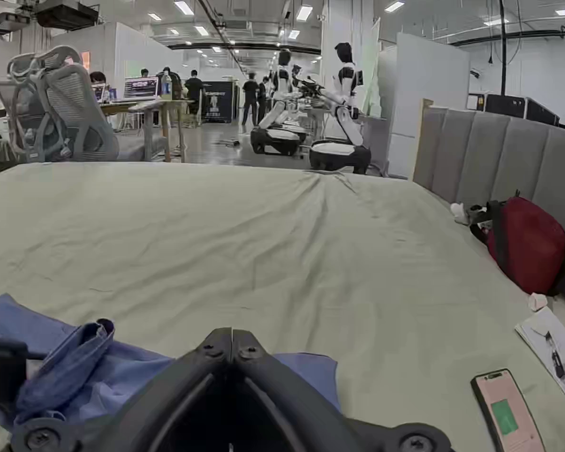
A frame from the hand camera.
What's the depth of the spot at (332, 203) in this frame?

The depth is 77.8 centimetres.

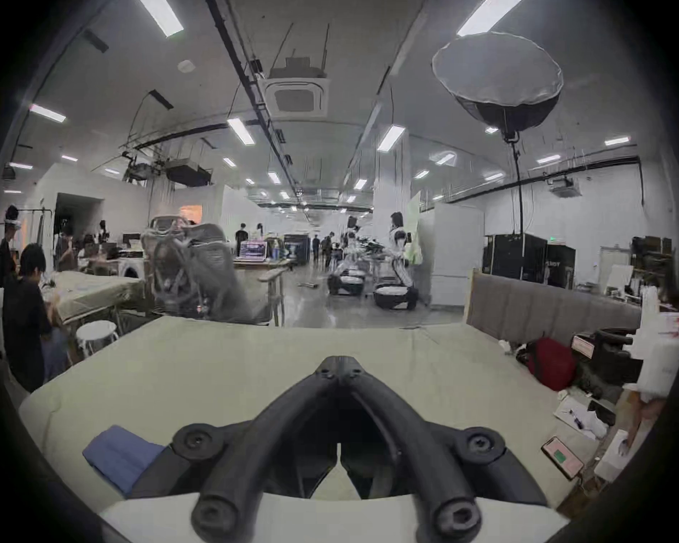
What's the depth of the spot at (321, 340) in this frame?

The depth is 95.5 centimetres.

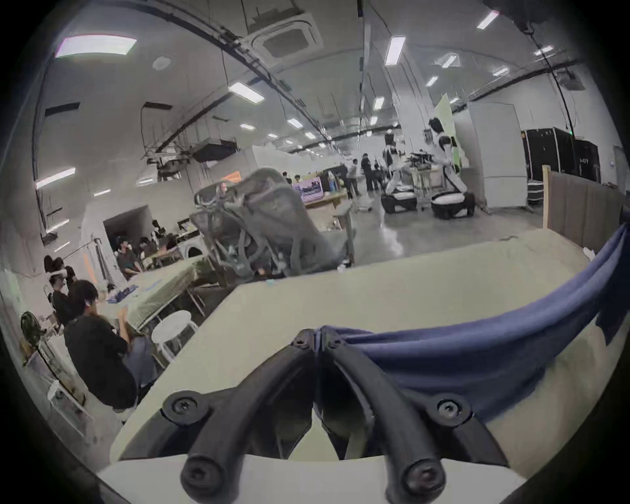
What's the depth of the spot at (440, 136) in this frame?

The depth is 194.2 centimetres.

